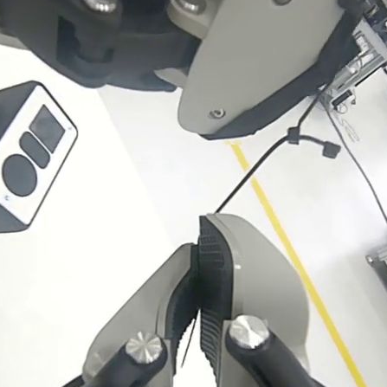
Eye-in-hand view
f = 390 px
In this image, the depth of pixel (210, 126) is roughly 0.13 meters.
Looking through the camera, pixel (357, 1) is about 0.11 meters away.
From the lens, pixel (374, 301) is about 2.61 meters away.
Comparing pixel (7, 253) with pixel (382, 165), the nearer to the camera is pixel (7, 253).
